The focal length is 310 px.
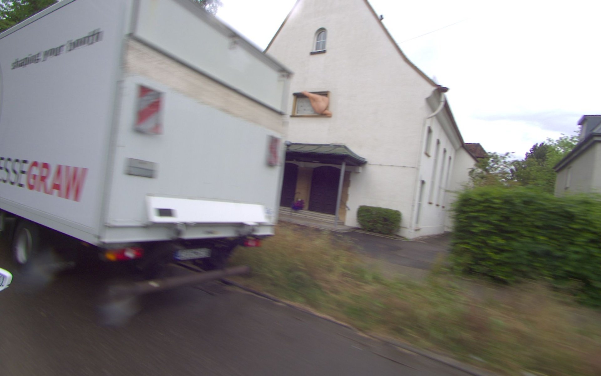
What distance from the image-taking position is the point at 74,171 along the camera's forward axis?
10.4 ft

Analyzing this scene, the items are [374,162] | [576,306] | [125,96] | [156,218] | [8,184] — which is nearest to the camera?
[125,96]

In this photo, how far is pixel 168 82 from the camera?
309 cm

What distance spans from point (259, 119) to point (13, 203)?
10.8ft

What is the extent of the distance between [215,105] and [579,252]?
727cm

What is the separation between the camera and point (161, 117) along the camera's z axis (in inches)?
119

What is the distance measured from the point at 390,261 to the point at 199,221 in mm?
5900

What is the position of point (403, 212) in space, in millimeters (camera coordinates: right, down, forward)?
(4477, 671, 13679)

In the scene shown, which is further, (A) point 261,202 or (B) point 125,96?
(A) point 261,202

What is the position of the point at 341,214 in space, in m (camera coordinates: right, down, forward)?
(1.98, 0.84, 15.21)

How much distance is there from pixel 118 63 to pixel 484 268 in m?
7.51

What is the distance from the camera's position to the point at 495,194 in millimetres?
6916

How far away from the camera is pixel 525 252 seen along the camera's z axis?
6261mm

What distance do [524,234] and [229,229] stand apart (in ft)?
21.4

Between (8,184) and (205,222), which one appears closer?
(205,222)

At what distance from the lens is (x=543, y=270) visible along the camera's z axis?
6.20m

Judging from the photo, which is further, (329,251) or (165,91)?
(329,251)

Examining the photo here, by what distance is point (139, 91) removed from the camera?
2.84m

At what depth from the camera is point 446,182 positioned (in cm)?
2232

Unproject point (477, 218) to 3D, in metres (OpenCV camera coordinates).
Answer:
(3.95, 0.49, 6.96)

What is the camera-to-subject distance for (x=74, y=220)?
3.06 m

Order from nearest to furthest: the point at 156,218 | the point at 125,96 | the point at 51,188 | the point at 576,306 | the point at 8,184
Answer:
the point at 125,96, the point at 156,218, the point at 51,188, the point at 8,184, the point at 576,306

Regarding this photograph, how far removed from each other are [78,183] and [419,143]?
12985 mm
